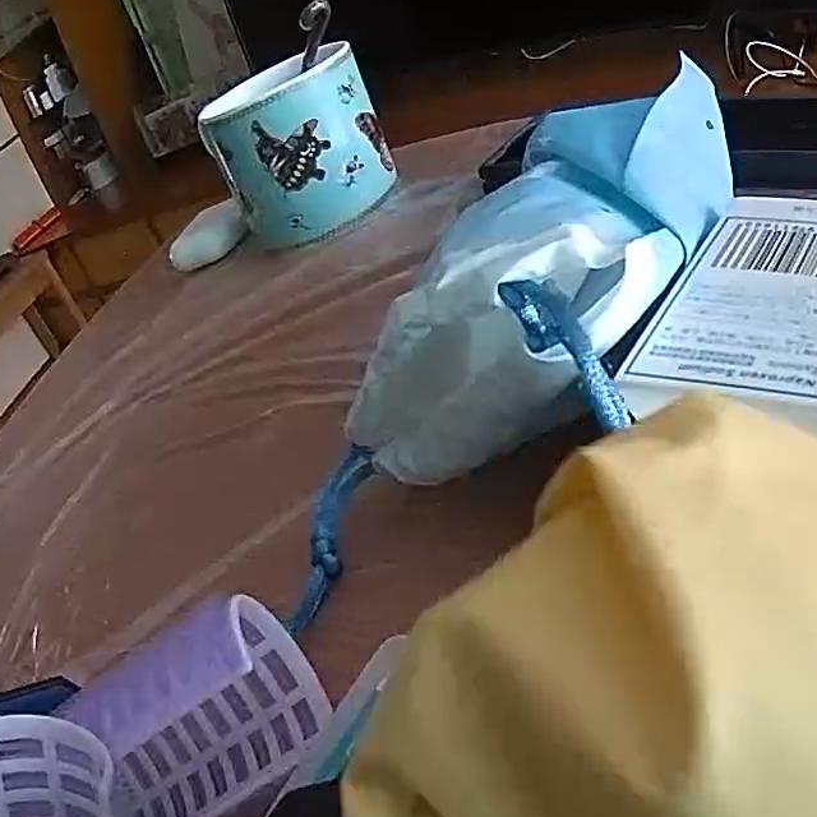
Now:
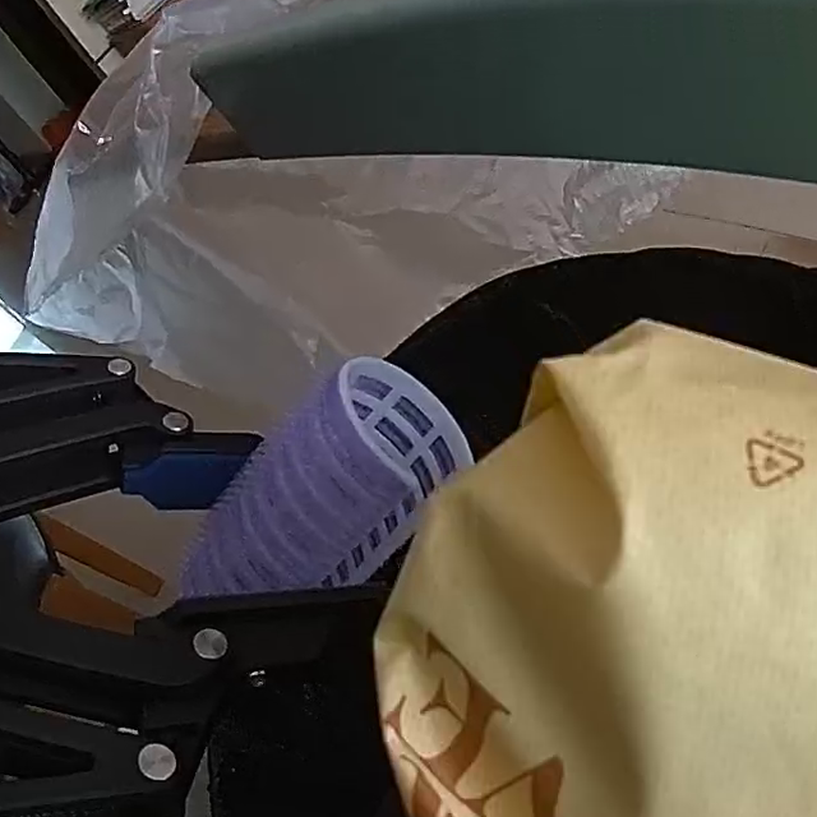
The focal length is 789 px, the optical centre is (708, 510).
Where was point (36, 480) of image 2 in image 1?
moved
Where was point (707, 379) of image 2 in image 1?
moved
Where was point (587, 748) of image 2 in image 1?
moved
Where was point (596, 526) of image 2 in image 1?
moved
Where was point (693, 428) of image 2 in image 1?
moved
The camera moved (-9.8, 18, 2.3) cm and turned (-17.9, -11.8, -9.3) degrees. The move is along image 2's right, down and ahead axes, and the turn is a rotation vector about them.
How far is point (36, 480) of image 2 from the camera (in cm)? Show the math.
Match in image 1: it moved, so can't triangulate
Estimated depth ≈ 13.0 cm
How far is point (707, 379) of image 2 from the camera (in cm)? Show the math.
Match in image 1: it moved, so can't triangulate
Estimated depth ≈ 7.8 cm
